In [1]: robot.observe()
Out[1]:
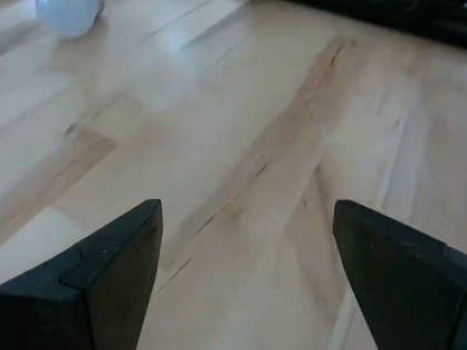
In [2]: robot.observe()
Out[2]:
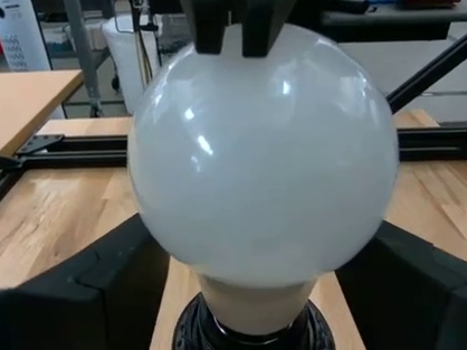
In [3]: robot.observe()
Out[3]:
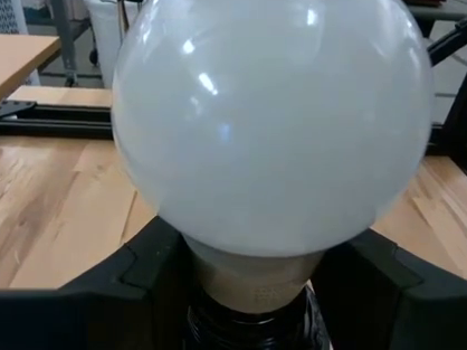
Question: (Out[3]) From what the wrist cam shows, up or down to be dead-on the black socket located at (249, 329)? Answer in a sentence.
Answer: In the camera picture, the vertical way to aim at the black socket located at (249, 329) is down.

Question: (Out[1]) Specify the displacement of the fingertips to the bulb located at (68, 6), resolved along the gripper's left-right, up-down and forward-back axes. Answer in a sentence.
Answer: Relative to the jaws and in their own frame, the bulb located at (68, 6) is 17.0 centimeters to the left, 7.1 centimeters up and 32.0 centimeters forward.

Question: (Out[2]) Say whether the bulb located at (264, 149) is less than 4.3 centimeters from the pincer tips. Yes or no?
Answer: No.

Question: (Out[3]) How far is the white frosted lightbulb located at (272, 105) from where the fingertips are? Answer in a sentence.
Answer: The gap from the gripper tips to the white frosted lightbulb located at (272, 105) is around 6.3 centimeters.

